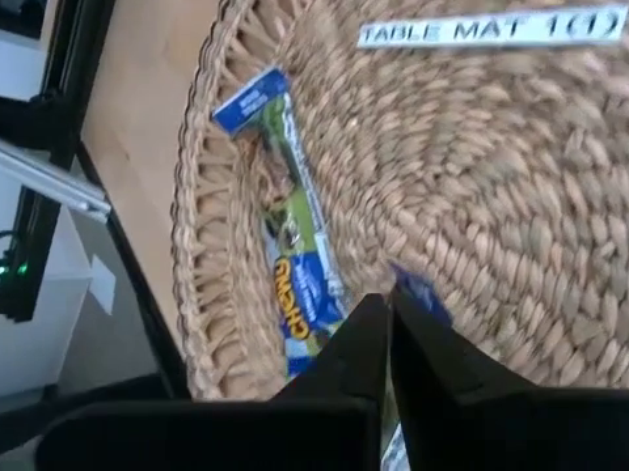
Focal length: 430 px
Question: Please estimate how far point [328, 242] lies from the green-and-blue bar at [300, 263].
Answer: 0.018 meters

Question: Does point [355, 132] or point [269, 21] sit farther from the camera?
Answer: point [269, 21]

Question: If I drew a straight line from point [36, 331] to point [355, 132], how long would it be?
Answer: 2.956 meters

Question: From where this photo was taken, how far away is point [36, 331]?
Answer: 2.576 meters

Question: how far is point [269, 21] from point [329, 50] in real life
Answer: 0.052 meters

